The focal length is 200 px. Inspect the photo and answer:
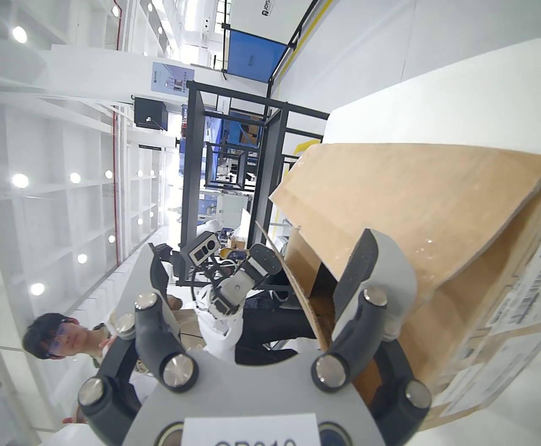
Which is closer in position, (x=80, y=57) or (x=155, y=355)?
(x=155, y=355)

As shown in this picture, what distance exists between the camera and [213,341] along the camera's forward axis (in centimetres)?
48.4

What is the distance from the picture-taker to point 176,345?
0.07 m

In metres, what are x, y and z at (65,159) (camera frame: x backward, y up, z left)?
(-3.591, 1.184, 3.619)

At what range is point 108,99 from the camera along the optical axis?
3.02 m

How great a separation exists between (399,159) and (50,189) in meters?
4.96

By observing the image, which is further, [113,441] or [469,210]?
[469,210]

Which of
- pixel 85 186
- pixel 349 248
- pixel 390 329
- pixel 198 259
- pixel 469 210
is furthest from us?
pixel 85 186

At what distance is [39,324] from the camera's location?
0.76 m

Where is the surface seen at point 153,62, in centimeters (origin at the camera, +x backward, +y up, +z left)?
(-300.6, 251.4, 168.5)

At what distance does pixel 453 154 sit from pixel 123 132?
5.67 metres

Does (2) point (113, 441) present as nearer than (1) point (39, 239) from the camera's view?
Yes

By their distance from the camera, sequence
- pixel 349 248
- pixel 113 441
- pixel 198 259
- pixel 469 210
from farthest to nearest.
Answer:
pixel 198 259 > pixel 349 248 > pixel 469 210 > pixel 113 441

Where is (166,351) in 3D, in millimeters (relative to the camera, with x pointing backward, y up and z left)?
(-64, -40, 30)

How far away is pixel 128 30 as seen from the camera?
11.234ft

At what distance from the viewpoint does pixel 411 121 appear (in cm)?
33.6

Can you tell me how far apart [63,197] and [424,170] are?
520.9cm

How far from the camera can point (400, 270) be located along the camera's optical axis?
3.02 inches

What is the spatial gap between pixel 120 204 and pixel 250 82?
3.90 meters

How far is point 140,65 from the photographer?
298.5cm

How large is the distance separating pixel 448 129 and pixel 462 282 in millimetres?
275

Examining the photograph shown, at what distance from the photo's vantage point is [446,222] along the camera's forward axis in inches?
4.46

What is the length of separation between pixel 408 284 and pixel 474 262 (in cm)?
7.8
